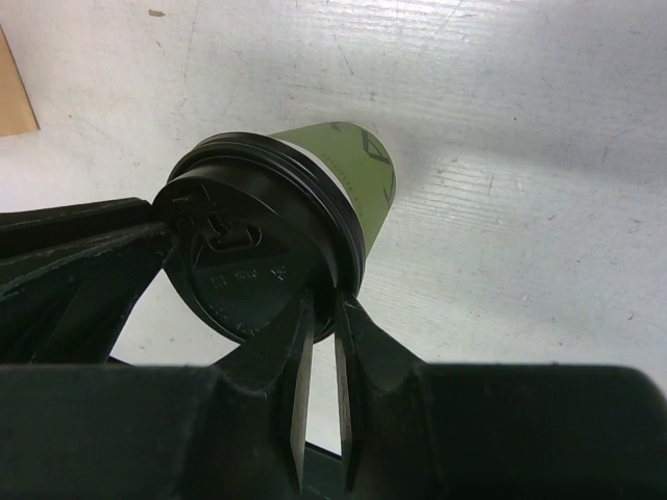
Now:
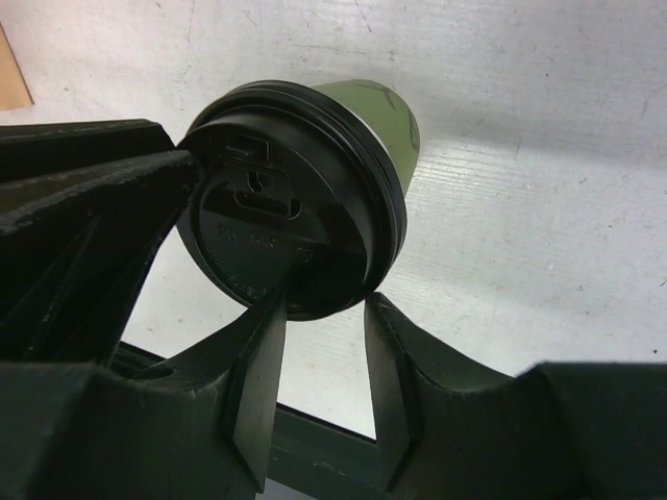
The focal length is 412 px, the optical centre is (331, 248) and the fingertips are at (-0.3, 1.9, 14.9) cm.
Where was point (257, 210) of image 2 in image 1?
[230, 250]
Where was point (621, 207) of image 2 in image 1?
[588, 244]
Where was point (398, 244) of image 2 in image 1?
[361, 270]
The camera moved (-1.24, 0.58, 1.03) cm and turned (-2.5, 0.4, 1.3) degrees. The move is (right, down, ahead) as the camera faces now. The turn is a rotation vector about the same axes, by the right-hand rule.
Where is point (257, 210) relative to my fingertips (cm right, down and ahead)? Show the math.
Match in image 1: (230, 250)
Lens distortion: small
Without the rotation = (230, 250) rotated by (2.5, -0.4, -1.3) degrees = (227, 234)
Shift in x = 227 − 257 = -30 px
Pixels from centre = 227 − 331 = -104 px
Depth = (focal length × move right − pixels from centre × move ahead) ÷ shift = (412 × (-1.24) − (-104) × 1.03) ÷ (-30) = (-510.88 − (-107.12)) ÷ (-30) = -403.76 ÷ (-30) = 13.5 cm
Right of the camera = (x − centre x) × depth ÷ focal length = (257 − 331) × 13.5 ÷ 412 = -2.4 cm
Down from the camera = (y − centre y) × depth ÷ focal length = (210 − 248) × 13.5 ÷ 412 = -1.2 cm
Offset = (right, down, depth) − fingertips = (-2.4, -1.2, 13.5) − (-0.3, 1.9, 14.9) = (-2.1, -3.1, -1.4) cm
Is that point where the fingertips would close? no
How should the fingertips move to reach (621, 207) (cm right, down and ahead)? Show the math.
Match in image 1: (588, 244)
Lens distortion: small
Without the rotation = (588, 244) rotated by (2.5, -0.4, -1.3) degrees = (584, 220)
Shift in x = 584 − 621 = -37 px
Pixels from centre = 584 − 331 = 253 px
Depth = (focal length × move right − pixels from centre × move ahead) ÷ shift = (412 × (-1.24) − 253 × 1.03) ÷ (-37) = (-510.88 − 260.59) ÷ (-37) = -771.47 ÷ (-37) = 20.9 cm
Right of the camera ≈ 15.0 cm
Down from the camera ≈ -2.1 cm
Offset = (right, down, depth) − fingertips = (15.0, -2.1, 20.9) − (-0.3, 1.9, 14.9) = (15.3, -4.0, 6.0) cm
Is that point where the fingertips would close? no
